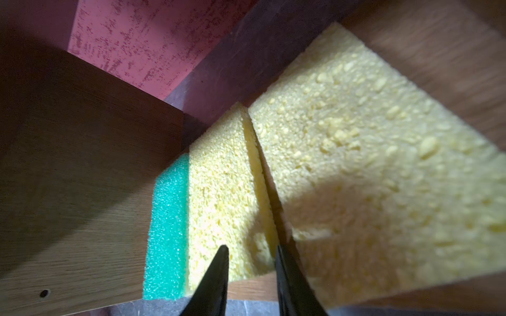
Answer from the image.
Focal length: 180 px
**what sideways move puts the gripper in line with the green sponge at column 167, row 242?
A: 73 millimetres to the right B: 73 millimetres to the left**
B

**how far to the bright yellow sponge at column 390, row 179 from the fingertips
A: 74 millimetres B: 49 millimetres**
A

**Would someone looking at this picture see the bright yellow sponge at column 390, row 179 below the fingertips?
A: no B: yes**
A

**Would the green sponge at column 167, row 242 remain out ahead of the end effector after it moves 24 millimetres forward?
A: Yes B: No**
A

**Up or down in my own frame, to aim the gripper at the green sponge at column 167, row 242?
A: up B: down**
B

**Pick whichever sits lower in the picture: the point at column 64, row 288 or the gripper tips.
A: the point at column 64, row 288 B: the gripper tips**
A

